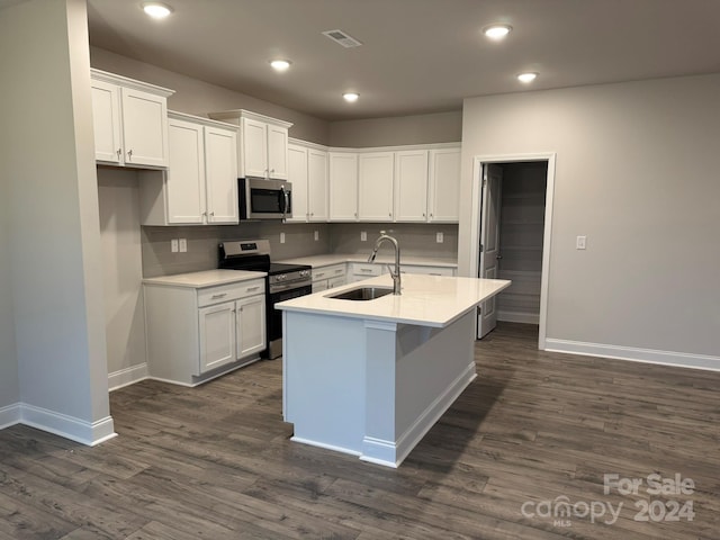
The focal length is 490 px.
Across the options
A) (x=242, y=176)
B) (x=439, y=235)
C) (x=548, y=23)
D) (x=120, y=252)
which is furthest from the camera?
(x=439, y=235)

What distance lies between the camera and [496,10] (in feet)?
9.76

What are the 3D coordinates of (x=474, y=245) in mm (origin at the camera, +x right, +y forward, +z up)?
(1266, 5402, 268)

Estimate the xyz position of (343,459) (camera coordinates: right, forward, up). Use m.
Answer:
(-0.10, 2.86, -1.11)

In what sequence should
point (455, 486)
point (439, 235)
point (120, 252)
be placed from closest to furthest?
point (455, 486) → point (120, 252) → point (439, 235)

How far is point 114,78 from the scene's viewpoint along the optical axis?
11.1ft

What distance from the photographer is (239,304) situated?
170 inches

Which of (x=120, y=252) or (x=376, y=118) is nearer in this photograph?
(x=120, y=252)

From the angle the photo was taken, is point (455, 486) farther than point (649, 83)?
No

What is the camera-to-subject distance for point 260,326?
462 cm

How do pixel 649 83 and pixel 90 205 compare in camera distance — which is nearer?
pixel 90 205

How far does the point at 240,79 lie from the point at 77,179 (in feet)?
7.17

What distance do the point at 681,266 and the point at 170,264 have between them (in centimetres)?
471

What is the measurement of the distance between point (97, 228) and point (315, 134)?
13.1ft

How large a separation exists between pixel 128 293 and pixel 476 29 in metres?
3.32

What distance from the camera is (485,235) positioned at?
217 inches

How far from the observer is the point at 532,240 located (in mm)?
6438

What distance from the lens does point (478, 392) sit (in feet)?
12.9

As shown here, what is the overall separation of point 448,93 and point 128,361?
3.99 m

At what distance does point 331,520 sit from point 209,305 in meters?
2.22

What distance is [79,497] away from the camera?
244 cm

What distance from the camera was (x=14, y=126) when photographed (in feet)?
10.2

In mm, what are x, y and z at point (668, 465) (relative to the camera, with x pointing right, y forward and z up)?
(1780, 2809, -1125)
